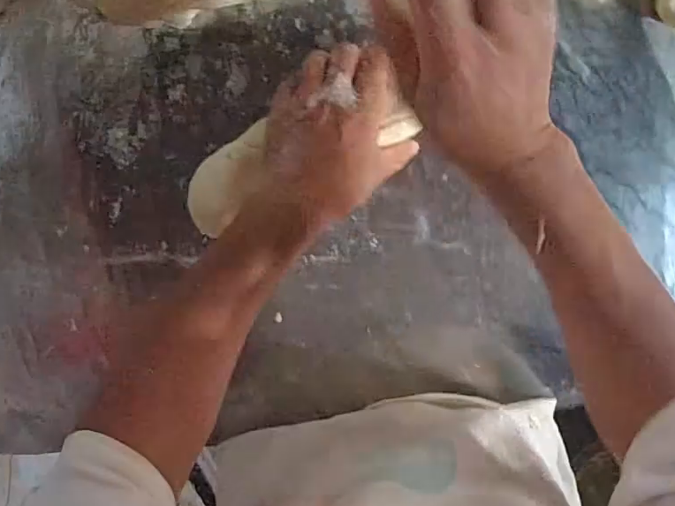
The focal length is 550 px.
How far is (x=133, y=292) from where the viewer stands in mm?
514

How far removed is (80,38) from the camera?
45.2 cm

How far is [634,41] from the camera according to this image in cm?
43.1

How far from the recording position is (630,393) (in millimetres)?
280

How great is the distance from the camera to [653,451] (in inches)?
9.79

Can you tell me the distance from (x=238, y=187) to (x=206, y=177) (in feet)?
0.11

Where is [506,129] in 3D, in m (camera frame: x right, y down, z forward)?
(0.083, -0.063, 0.259)

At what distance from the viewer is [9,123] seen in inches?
18.45

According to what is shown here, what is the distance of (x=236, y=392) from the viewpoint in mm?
536

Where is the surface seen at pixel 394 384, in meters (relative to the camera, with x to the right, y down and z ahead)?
(0.054, 0.130, 0.529)

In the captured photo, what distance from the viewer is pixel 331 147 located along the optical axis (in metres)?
0.38

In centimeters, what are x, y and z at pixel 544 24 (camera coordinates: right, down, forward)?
(9.9, -11.7, 24.1)

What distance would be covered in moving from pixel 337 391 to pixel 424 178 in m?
0.23

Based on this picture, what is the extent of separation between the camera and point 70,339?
53.5cm
